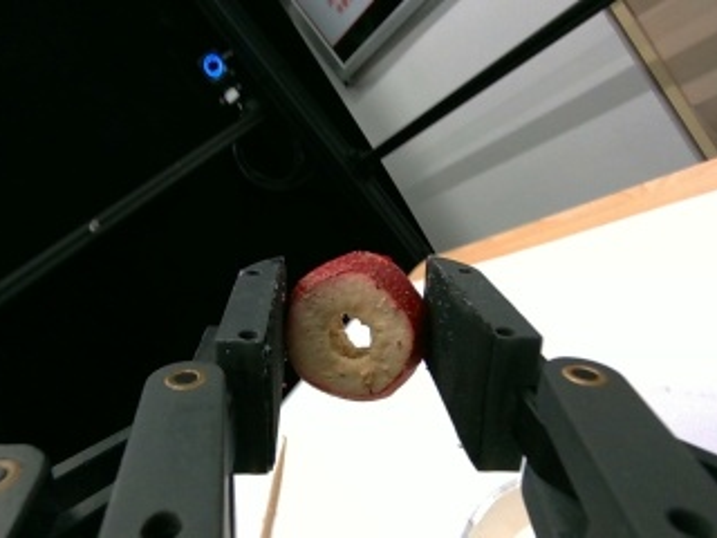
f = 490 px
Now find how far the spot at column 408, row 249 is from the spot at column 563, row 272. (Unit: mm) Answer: Best guess: 1261mm.
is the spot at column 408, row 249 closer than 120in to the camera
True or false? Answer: true
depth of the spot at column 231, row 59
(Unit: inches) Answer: The camera is 62in from the spot at column 231, row 59.
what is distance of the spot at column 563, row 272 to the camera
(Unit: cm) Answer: Roughly 38cm.
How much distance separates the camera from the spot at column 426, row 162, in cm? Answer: Maybe 184cm.
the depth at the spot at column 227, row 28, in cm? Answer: 145cm, roughly.
